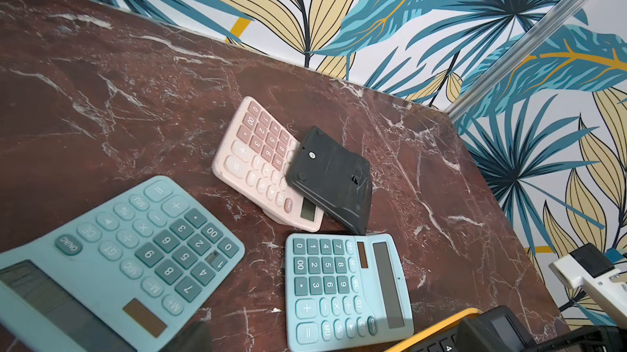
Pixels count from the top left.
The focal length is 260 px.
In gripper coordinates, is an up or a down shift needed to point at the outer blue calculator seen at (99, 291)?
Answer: Down.
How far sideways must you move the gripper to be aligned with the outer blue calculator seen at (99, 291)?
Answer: 174mm to the left.
